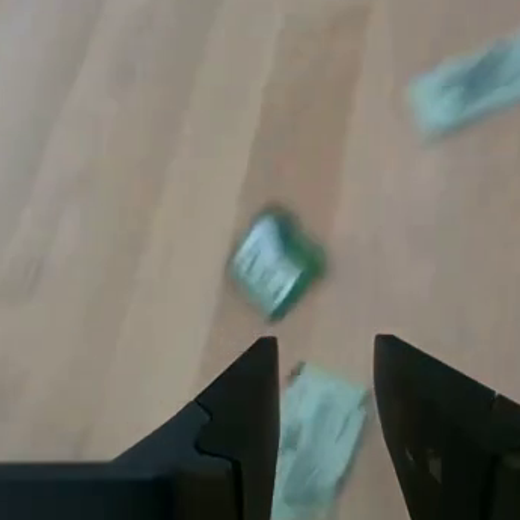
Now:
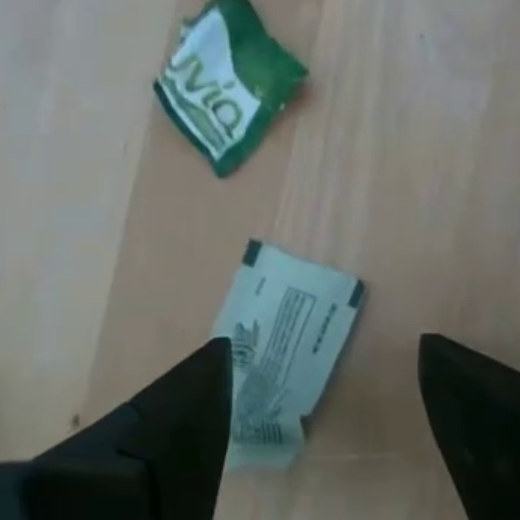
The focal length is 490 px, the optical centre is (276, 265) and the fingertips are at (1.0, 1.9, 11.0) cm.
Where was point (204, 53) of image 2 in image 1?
[260, 245]
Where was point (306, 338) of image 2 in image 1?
[332, 433]
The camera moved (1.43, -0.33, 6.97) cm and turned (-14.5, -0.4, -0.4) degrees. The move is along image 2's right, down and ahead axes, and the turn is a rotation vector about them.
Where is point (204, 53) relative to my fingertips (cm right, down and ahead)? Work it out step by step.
In image 1: (260, 245)
Lens distortion: small
Without the rotation = (260, 245) rotated by (14.5, 0.4, 0.4) degrees = (263, 117)
Shift in y = 117 − 53 = 64 px
Pixels from centre = 117 − 265 = -148 px
Depth = (focal length × move down − pixels from centre × move ahead) / shift = (490 × (-0.33) − (-148) × 6.97) / 64 = (-161.7 − (-1031.56)) / 64 = 869.86 / 64 = 13.6 cm
Right of the camera = (x − centre x) × depth / focal length = (204 − 276) × 13.6 / 490 = -2.0 cm
Down from the camera = (y − centre y) × depth / focal length = (53 − 265) × 13.6 / 490 = -5.9 cm
Offset = (right, down, depth) − fingertips = (-2.0, -5.9, 13.6) − (1.0, 1.9, 11.0) = (-3.0, -7.8, 2.6) cm
Between the fingers? no
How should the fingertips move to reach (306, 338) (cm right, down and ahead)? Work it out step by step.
In image 1: (332, 433)
Lens distortion: small
Without the rotation = (332, 433) rotated by (14.5, 0.4, 0.4) degrees = (332, 303)
Shift in y = 303 − 338 = -35 px
Pixels from centre = 303 − 265 = 38 px
Depth = (focal length × move down − pixels from centre × move ahead) / shift = (490 × (-0.33) − 38 × 6.97) / (-35) = (-161.7 − 264.86) / (-35) = -426.56 / (-35) = 12.2 cm
Right of the camera = (x − centre x) × depth / focal length = (306 − 276) × 12.2 / 490 = 0.7 cm
Down from the camera = (y − centre y) × depth / focal length = (338 − 265) × 12.2 / 490 = 1.8 cm
Offset = (right, down, depth) − fingertips = (0.7, 1.8, 12.2) − (1.0, 1.9, 11.0) = (-0.3, -0.1, 1.2) cm
Between the fingers? maybe
